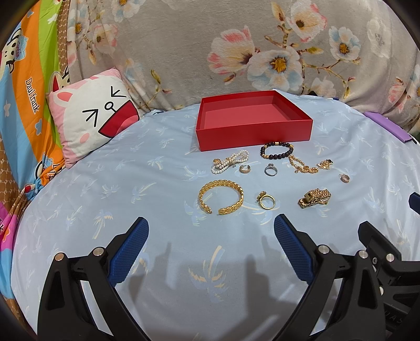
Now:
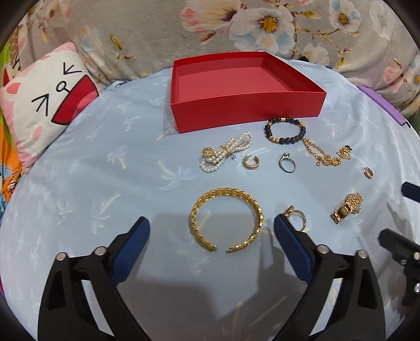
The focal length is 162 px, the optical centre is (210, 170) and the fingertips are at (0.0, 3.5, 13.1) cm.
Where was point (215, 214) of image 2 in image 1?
[215, 195]
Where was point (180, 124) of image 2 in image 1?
[202, 145]
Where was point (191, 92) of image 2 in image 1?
[213, 123]
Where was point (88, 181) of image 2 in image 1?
[131, 175]
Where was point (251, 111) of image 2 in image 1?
[253, 137]
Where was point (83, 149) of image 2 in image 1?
[127, 156]
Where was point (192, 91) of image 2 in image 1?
[214, 122]
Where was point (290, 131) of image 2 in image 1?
[280, 150]
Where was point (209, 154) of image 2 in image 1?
[217, 162]
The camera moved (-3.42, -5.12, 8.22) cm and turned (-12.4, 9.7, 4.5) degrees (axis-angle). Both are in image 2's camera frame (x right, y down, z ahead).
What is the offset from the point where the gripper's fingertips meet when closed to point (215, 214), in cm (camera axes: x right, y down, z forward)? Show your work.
Same point in image 1: (215, 195)
Lens distortion: small
Corrected for the turn = (215, 195) rotated by (12.4, -9.7, -4.5) degrees = (188, 160)
Parallax in y = 160 − 214 = -54 px
Pixels from centre = 160 − 170 = -10 px
Depth = (focal length × move down − pixels from centre × move ahead) / parallax = (162 × (-5.12) − (-10) × 8.22) / (-54) = (-829.44 − (-82.2)) / (-54) = -747.24 / (-54) = 13.8 cm
Right of the camera = (x − centre x) × depth / focal length = (215 − 210) × 13.8 / 162 = 0.4 cm
Down from the camera = (y − centre y) × depth / focal length = (214 − 170) × 13.8 / 162 = 3.7 cm
Offset = (right, down, depth) − fingertips = (0.4, 3.7, 13.8) − (0.0, 3.5, 13.1) = (0.4, 0.2, 0.7) cm
Would the fingertips close on that exact spot? maybe
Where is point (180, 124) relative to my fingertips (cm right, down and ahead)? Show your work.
Same point in image 1: (202, 145)
Lens distortion: small
Corrected for the turn = (202, 145) rotated by (12.4, -9.7, -4.5) degrees = (169, 108)
Parallax in y = 108 − 124 = -16 px
Pixels from centre = 108 − 170 = -62 px
Depth = (focal length × move down − pixels from centre × move ahead) / parallax = (162 × (-5.12) − (-62) × 8.22) / (-16) = (-829.44 − (-509.64)) / (-16) = -319.8 / (-16) = 20.0 cm
Right of the camera ≈ -3.8 cm
Down from the camera ≈ -5.8 cm
Offset = (right, down, depth) − fingertips = (-3.8, -5.8, 20.0) − (0.0, 3.5, 13.1) = (-3.8, -9.3, 6.9) cm
Would the fingertips close on that exact spot? no
